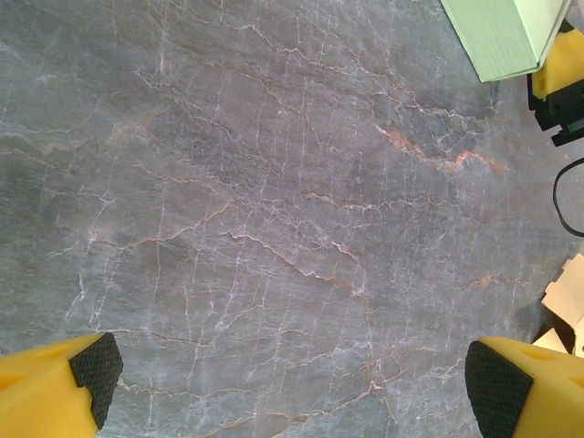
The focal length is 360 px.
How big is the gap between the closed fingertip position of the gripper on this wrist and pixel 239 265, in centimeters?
8.6

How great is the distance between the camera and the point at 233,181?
6.72 inches

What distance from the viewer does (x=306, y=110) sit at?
19.3 centimetres

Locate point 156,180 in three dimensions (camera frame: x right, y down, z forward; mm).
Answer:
(-55, -17, 150)

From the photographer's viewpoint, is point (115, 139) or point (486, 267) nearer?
point (115, 139)

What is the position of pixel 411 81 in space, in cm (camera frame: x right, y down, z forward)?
(8.4, -9.4, 24.2)

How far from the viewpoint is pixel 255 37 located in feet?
0.568

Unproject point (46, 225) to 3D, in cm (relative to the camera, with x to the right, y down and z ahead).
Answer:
(-8.8, 0.2, 12.9)

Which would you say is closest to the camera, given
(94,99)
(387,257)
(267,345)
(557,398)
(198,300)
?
(557,398)

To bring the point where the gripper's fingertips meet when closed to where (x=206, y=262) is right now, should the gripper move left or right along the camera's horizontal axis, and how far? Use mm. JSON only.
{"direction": "left", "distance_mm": 38}

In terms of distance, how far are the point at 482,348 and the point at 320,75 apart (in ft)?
0.523

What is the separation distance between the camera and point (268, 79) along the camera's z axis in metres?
0.178

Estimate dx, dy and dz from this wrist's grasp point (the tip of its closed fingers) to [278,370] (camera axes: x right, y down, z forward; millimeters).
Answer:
(-6, 46, 99)

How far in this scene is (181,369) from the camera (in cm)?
16.1

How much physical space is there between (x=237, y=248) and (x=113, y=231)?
2.21 inches

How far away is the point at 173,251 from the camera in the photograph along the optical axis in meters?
0.156

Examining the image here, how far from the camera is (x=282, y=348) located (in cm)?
19.3

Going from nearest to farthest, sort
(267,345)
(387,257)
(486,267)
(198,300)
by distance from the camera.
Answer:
1. (198,300)
2. (267,345)
3. (387,257)
4. (486,267)

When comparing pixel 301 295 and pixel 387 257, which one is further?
pixel 387 257

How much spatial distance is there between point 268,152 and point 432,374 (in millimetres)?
219

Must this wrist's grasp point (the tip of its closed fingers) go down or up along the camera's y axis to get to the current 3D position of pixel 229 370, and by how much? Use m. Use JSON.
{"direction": "down", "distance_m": 0.039}

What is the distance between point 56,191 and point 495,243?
0.336 metres

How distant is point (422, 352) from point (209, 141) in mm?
219

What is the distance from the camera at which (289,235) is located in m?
0.191

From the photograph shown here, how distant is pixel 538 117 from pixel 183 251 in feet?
1.028

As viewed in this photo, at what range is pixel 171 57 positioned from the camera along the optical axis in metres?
0.151

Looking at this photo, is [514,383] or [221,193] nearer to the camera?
[514,383]
